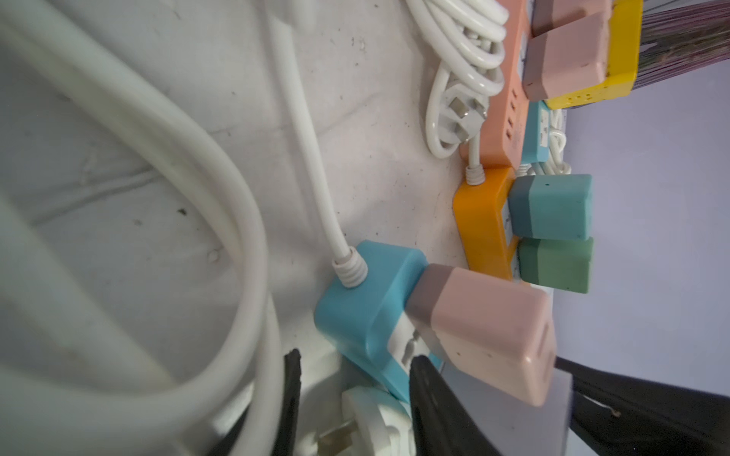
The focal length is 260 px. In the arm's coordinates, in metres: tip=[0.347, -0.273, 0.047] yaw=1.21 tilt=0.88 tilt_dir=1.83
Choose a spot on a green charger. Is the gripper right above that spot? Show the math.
Green charger: at (556, 264)
Going straight down, the gripper lands at: (314, 343)
Error right in the image ≈ 0.186 m
Error up in the image ≈ 0.020 m
Image right, in the arm's axes = (cos(yaw), sin(yaw)) = (cos(1.21), sin(1.21)) = (0.353, 0.936)
Image up, in the arm's axes = (-sin(yaw), cos(yaw)) = (-0.936, 0.353)
Move = error right × image right + error up × image up = 0.186 × (0.353, 0.936) + 0.020 × (-0.936, 0.353) = (0.047, 0.181) m
New position = tip + move = (0.347, -0.273) + (0.047, 0.181) = (0.394, -0.092) m
Length of the move = √(0.047² + 0.181²) = 0.187 m
Lined up (within 0.02 m)? 0.187 ≥ 0.02, so no
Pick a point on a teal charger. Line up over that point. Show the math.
Teal charger: at (552, 205)
Going straight down, the gripper lands at: (314, 343)
Error right in the image ≈ 0.154 m
Error up in the image ≈ 0.062 m
Image right, in the arm's axes = (cos(yaw), sin(yaw)) = (cos(1.21), sin(1.21)) = (0.353, 0.936)
Image up, in the arm's axes = (-sin(yaw), cos(yaw)) = (-0.936, 0.353)
Move = error right × image right + error up × image up = 0.154 × (0.353, 0.936) + 0.062 × (-0.936, 0.353) = (-0.004, 0.166) m
New position = tip + move = (0.347, -0.273) + (-0.004, 0.166) = (0.343, -0.107) m
Length of the move = √((-0.004)² + 0.166²) = 0.166 m
Lined up before the move (within 0.02 m)? 0.166 ≥ 0.02, so no
